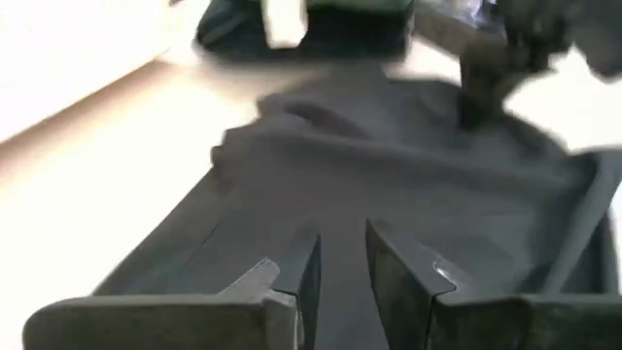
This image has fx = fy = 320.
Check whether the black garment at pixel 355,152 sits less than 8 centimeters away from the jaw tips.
nope
